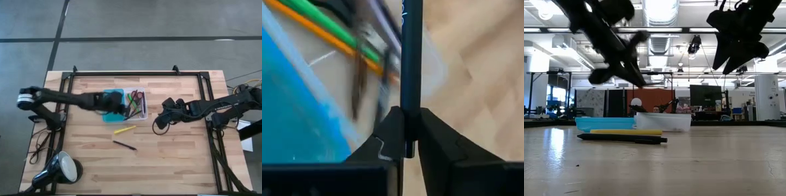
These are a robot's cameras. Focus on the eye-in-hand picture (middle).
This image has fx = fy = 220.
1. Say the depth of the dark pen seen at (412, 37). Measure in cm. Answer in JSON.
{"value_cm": 9.5}
